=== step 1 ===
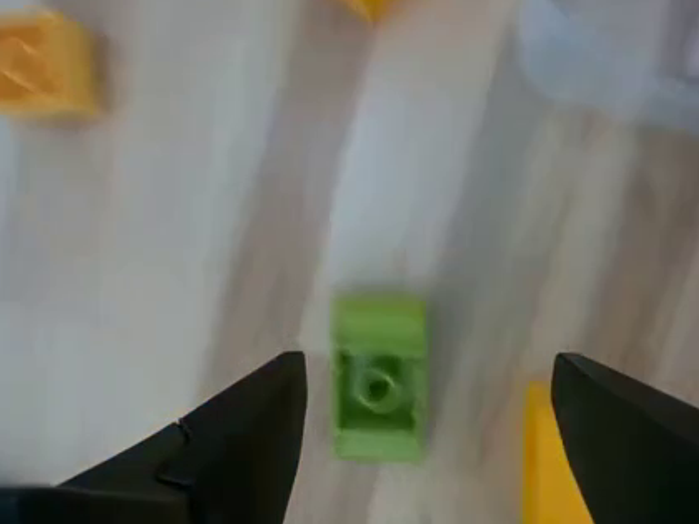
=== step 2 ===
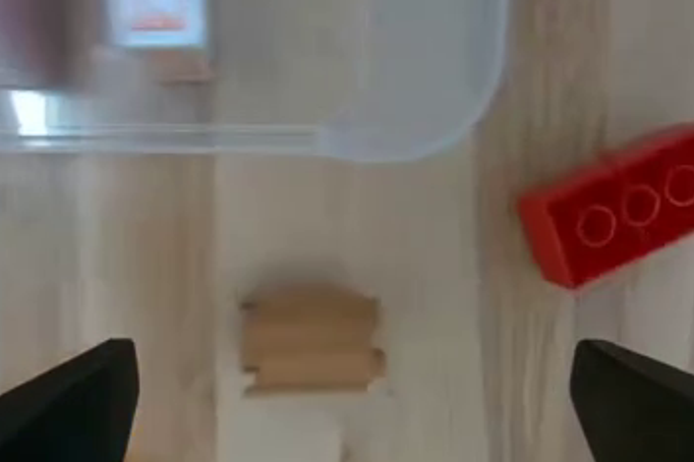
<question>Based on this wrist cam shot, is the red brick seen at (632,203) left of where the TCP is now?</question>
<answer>no</answer>
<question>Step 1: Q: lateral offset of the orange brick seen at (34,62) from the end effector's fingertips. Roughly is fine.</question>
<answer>left by 13cm</answer>
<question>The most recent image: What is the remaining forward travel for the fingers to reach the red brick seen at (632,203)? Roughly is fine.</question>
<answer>approximately 10cm</answer>
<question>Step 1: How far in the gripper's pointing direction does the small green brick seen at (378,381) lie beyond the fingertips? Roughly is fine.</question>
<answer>approximately 7cm</answer>
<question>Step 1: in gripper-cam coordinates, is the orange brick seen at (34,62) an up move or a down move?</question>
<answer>up</answer>
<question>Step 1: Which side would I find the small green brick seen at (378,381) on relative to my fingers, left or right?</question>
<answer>left</answer>
